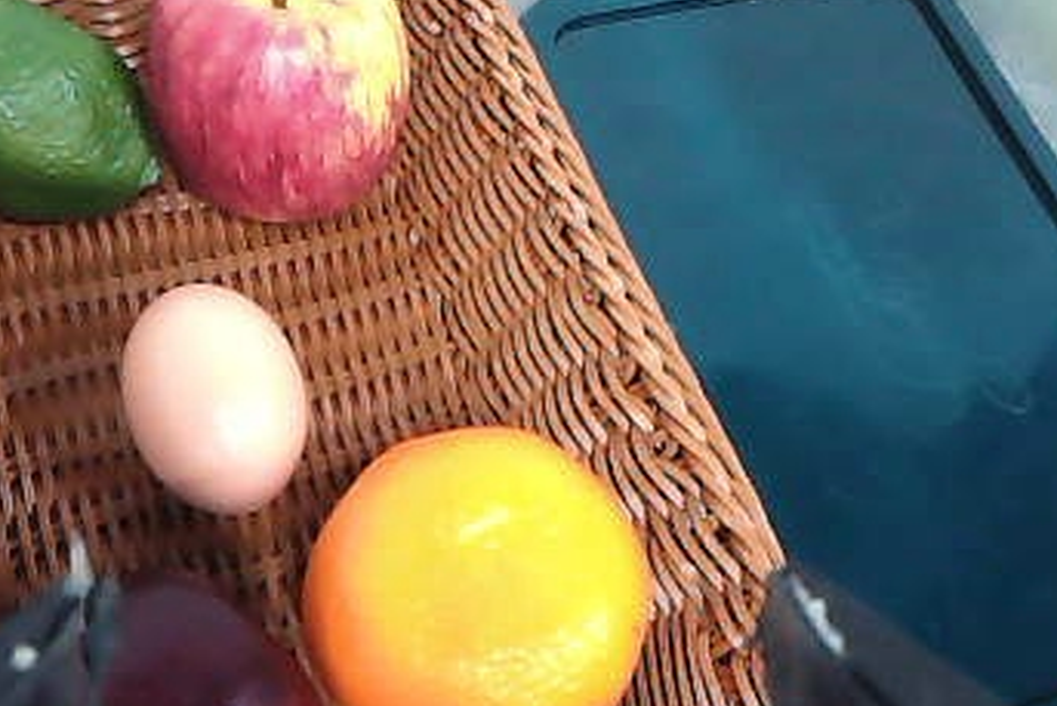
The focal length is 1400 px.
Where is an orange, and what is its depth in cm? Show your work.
Pixel: (476, 602)
Opposite edges: (337, 505), (621, 695)
Apparent size = √((621 − 337)² + (695 − 505)²) = 342 px
Physical size ≈ 7.4 cm
Distance = focal length × physical size / apparent size = 1400 × 7.4 / 342 = 30.3 cm
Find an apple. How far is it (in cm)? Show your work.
Pixel: (275, 75)
Opposite edges: (146, 78), (405, 78)
Apparent size = 405 − 146 = 259 px
Physical size ≈ 6.7 cm
Distance = focal length × physical size / apparent size = 1400 × 6.7 / 259 = 36.2 cm
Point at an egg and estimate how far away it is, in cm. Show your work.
Pixel: (214, 393)
Opposite edges: (214, 285), (214, 510)
Apparent size = 510 − 285 = 225 px
Physical size ≈ 5.7 cm
Distance = focal length × physical size / apparent size = 1400 × 5.7 / 225 = 35.5 cm
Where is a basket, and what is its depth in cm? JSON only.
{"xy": [476, 294], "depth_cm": 38.8}
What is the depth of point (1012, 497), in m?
0.404
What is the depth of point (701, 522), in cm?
32.6
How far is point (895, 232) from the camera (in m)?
0.448
